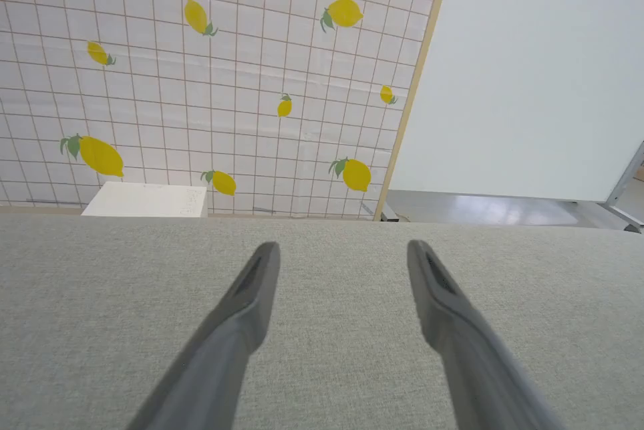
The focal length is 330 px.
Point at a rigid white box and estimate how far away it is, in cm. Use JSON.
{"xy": [147, 200], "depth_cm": 72.7}
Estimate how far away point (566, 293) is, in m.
0.308
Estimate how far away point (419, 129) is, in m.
1.048
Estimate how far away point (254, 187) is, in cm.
84.0
